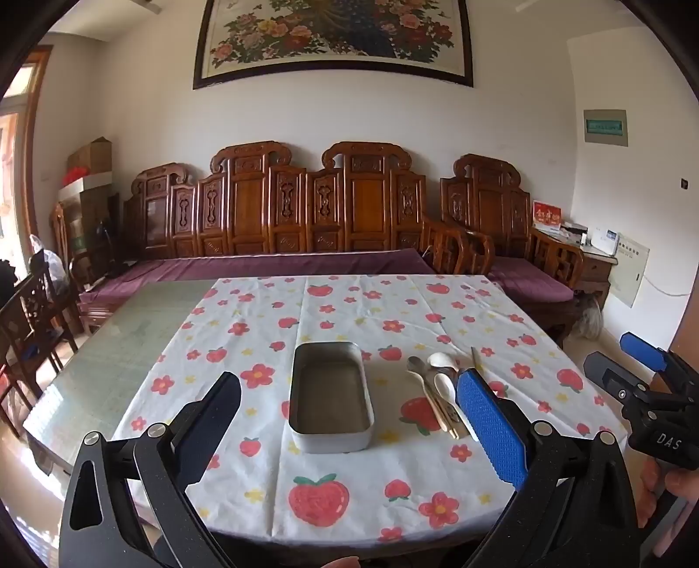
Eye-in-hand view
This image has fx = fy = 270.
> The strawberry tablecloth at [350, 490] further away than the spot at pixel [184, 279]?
No
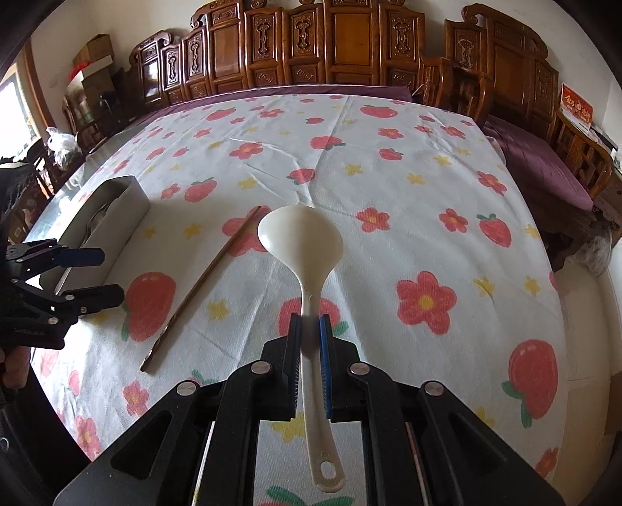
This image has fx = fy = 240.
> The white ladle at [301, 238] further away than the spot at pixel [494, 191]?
No
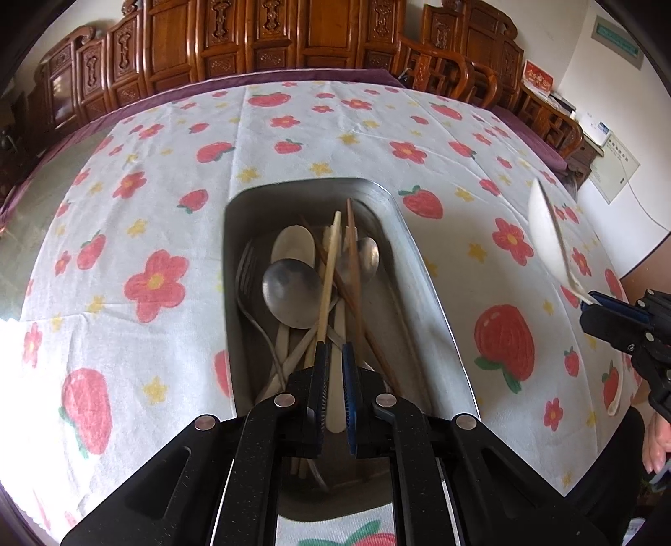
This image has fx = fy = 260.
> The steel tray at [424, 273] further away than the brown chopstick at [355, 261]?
No
